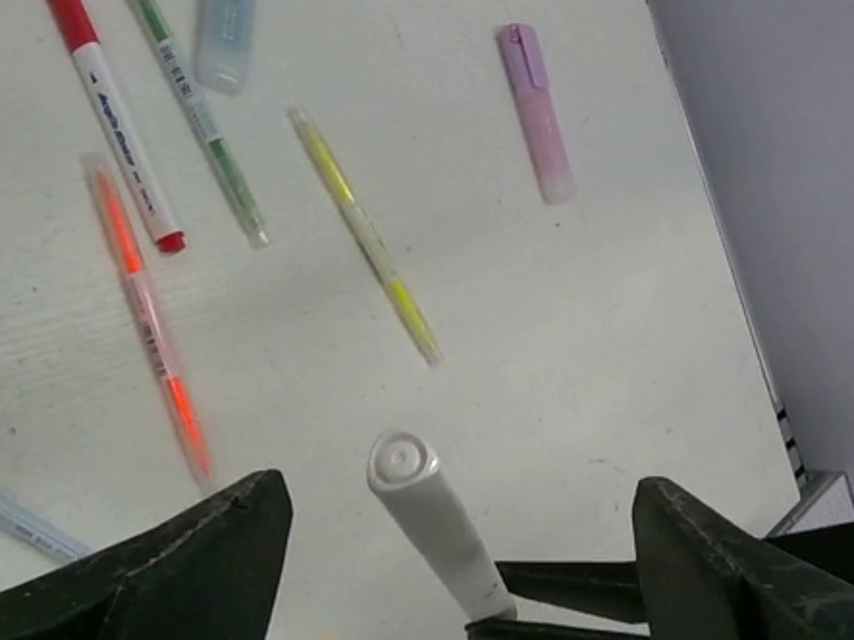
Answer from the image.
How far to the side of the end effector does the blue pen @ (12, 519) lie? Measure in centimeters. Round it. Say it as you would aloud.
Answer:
Left: eighteen centimetres
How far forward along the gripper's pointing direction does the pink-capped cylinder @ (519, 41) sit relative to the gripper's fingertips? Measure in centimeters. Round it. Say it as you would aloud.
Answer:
Forty-one centimetres
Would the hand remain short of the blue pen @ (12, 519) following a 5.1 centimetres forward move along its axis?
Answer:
Yes
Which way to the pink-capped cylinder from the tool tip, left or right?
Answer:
Right
